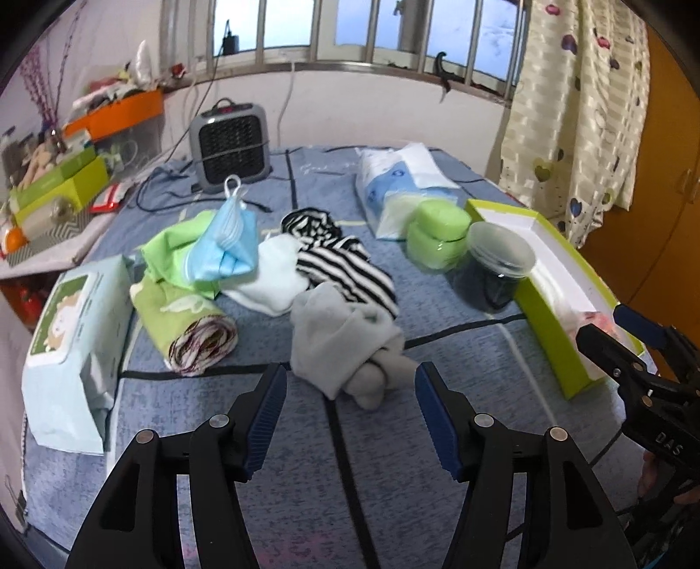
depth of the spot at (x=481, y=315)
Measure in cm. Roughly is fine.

approximately 22 cm

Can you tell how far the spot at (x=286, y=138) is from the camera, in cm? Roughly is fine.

approximately 61 cm

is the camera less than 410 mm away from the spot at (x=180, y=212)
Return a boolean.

true

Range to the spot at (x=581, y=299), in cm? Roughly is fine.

approximately 25 cm

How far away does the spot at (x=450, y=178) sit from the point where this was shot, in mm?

approximately 474 mm

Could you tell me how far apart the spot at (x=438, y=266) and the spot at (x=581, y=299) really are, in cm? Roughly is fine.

approximately 21 cm

